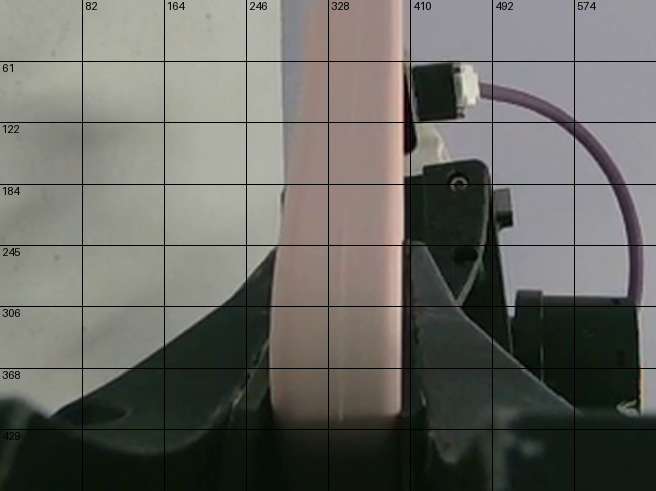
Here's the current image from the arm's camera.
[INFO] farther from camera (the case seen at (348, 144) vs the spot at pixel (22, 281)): the spot at pixel (22, 281)
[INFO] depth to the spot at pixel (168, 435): 68 mm
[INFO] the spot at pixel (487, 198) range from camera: 288 mm
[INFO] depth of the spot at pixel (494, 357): 92 mm
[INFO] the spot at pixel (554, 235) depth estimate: 816 mm
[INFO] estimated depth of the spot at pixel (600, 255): 812 mm
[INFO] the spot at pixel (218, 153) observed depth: 640 mm
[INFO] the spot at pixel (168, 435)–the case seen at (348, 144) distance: 41 mm
